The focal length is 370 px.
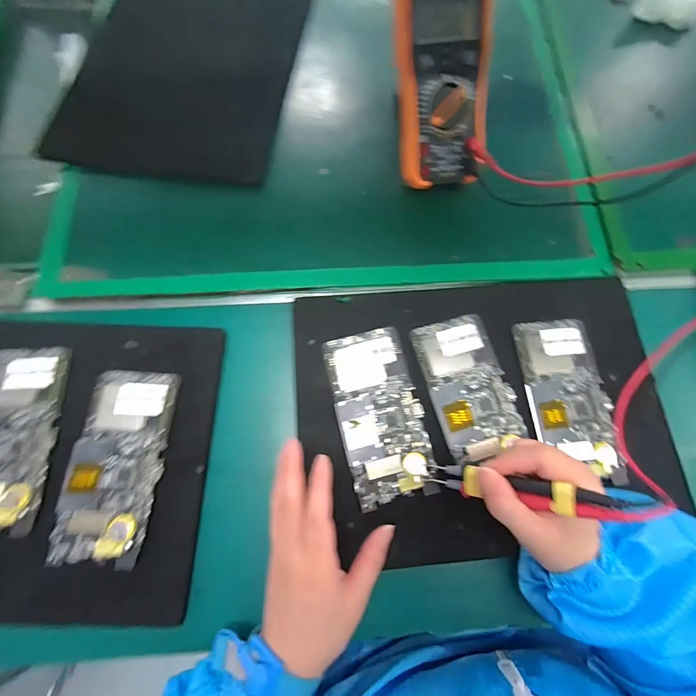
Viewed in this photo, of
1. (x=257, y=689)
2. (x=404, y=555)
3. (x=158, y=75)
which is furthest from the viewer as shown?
(x=158, y=75)

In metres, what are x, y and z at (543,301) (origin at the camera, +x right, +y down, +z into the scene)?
(0.208, -0.049, 0.379)

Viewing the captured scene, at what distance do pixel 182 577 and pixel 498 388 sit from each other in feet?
1.044

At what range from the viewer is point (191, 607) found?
1.020 ft

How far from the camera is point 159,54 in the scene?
43.5 centimetres

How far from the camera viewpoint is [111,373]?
0.354m

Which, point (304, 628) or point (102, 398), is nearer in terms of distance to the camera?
point (304, 628)

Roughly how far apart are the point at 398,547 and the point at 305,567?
9.0cm

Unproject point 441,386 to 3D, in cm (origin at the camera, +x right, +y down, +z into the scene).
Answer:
(8.9, 3.6, 34.3)

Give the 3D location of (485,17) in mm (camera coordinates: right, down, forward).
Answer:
(125, -298, 324)

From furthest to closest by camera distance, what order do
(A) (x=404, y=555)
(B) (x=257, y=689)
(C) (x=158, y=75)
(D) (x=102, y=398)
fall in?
(C) (x=158, y=75)
(D) (x=102, y=398)
(A) (x=404, y=555)
(B) (x=257, y=689)

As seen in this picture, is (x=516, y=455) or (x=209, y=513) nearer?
(x=516, y=455)

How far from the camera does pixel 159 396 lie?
1.135ft

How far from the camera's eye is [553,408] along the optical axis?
0.330m

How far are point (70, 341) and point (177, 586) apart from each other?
0.788 feet

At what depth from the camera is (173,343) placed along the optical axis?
0.366 m

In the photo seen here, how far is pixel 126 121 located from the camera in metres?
0.428

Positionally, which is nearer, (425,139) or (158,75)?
(425,139)

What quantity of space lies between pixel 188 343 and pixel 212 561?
0.644 feet

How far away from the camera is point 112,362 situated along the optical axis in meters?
0.357

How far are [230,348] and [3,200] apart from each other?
35.0 cm

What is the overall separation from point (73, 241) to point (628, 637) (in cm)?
57.0

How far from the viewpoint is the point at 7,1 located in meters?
0.483
